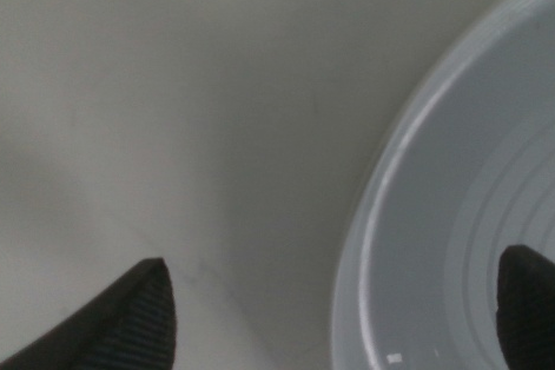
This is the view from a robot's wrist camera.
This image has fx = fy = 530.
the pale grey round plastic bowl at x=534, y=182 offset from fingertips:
5.3 centimetres right, then 1.1 centimetres up, then 3.2 centimetres forward
